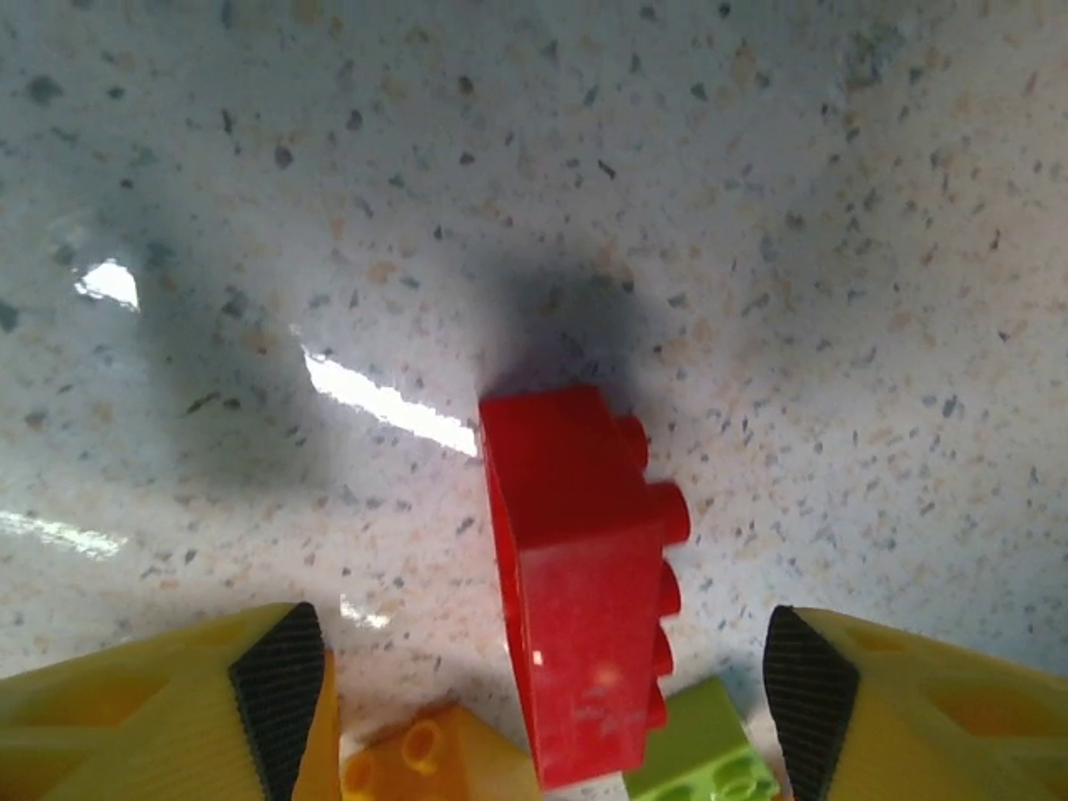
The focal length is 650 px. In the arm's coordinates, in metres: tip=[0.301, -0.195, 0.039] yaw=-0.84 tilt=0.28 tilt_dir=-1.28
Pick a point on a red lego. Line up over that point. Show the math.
Red lego: at (584, 529)
Going straight down, the gripper lands at: (542, 638)
Error right in the image ≈ 0.004 m
Error up in the image ≈ 0.023 m
Image right, in the arm's axes = (cos(yaw), sin(yaw)) = (cos(-0.84), sin(-0.84)) = (0.667, -0.745)
Image up, in the arm's axes = (-sin(yaw), cos(yaw)) = (0.745, 0.667)
Move = error right * image right + error up * image up = 0.004 * (0.667, -0.745) + 0.023 * (0.745, 0.667) = (0.020, 0.012) m
New position = tip + move = (0.301, -0.195) + (0.020, 0.012) = (0.321, -0.183) m
Length of the move = sqrt(0.020^2 + 0.012^2) = 0.023 m
Already lined up (within 0.02 m)? 0.023 >= 0.02, so no
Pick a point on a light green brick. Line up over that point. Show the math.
Light green brick: at (703, 758)
Going straight down, the gripper lands at: (542, 638)
Error right in the image ≈ 0.041 m
Error up in the image ≈ -0.074 m
Image right, in the arm's axes = (cos(yaw), sin(yaw)) = (cos(-0.84), sin(-0.84)) = (0.667, -0.745)
Image up, in the arm's axes = (-sin(yaw), cos(yaw)) = (0.745, 0.667)
Move = error right * image right + error up * image up = 0.041 * (0.667, -0.745) + (-0.074) * (0.745, 0.667) = (-0.028, -0.080) m
New position = tip + move = (0.301, -0.195) + (-0.028, -0.080) = (0.273, -0.275) m
Length of the move = sqrt((-0.028)^2 + (-0.080)^2) = 0.085 m
Already lined up (within 0.02 m)? 0.085 >= 0.02, so no
